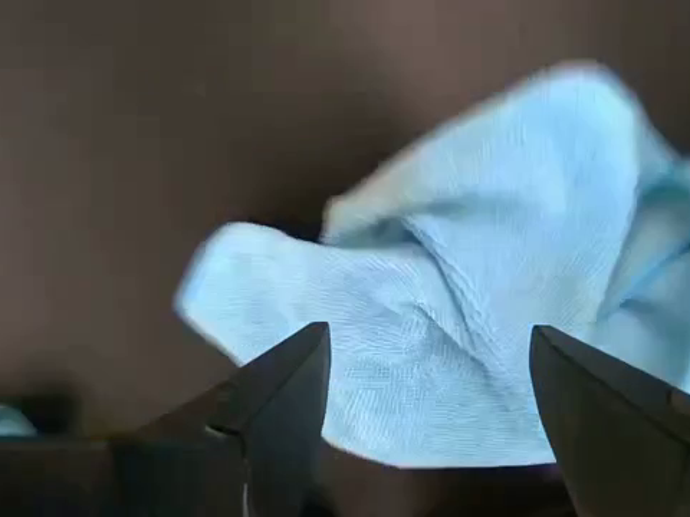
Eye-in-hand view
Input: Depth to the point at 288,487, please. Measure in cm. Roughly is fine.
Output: approx. 8 cm
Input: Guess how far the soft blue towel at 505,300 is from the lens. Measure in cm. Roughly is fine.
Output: approx. 18 cm
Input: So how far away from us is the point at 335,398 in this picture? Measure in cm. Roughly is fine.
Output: approx. 20 cm
